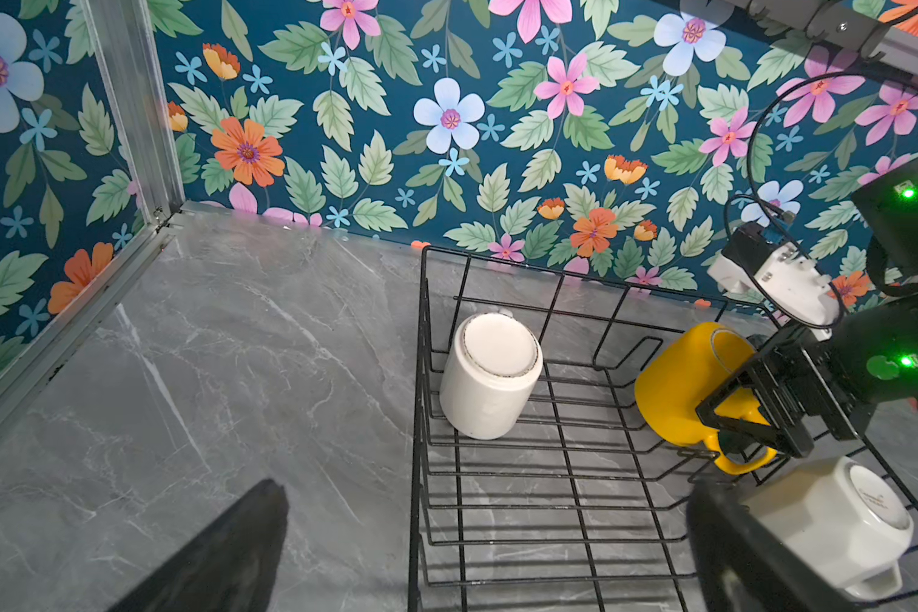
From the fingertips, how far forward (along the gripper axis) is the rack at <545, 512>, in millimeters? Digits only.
175
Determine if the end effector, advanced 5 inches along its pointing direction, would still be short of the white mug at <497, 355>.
yes
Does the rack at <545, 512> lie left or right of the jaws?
right
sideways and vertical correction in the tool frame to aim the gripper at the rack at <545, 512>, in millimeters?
right by 49, down by 266
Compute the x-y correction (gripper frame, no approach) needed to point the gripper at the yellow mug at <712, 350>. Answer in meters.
right by 0.193, down by 0.133
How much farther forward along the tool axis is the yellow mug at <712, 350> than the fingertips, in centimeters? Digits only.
22.5
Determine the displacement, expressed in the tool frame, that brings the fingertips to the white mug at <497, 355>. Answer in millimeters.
right by 4, down by 134, forward by 220
